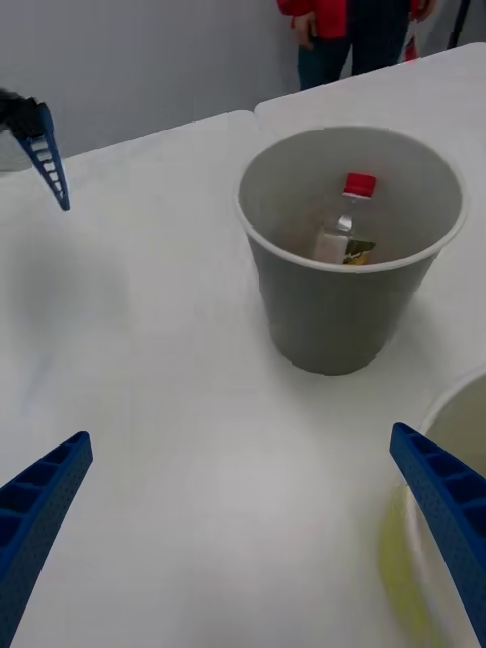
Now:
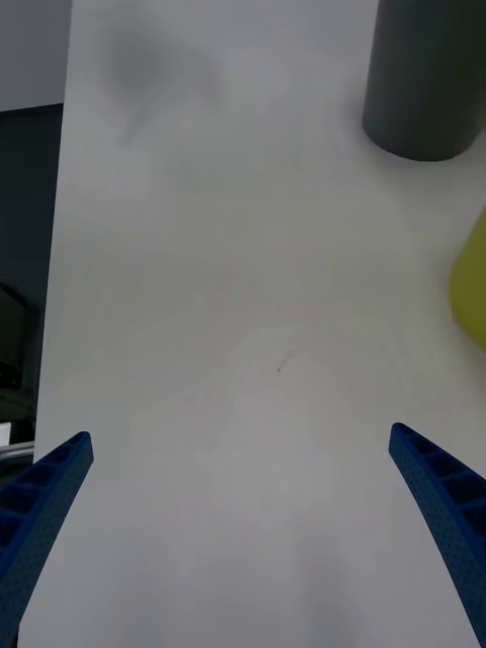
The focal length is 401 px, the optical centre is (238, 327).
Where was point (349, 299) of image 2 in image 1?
[270, 590]
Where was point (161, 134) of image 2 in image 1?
[63, 381]
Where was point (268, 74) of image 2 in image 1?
[172, 280]
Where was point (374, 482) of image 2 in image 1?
out of view
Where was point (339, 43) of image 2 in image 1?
[241, 228]
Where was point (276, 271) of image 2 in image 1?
[190, 563]
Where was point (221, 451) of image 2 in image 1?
out of view
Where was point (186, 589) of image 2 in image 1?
out of view
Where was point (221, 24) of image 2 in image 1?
[123, 221]
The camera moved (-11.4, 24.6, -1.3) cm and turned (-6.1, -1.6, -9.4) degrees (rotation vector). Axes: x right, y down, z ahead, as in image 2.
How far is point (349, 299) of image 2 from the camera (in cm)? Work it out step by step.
Same point in image 1: (270, 590)
Lens distortion: too large to triangulate
Estimated depth: about 42.0 cm
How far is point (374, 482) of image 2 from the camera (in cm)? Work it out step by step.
Same point in image 1: out of view, so can't triangulate
Estimated depth: about 33.2 cm
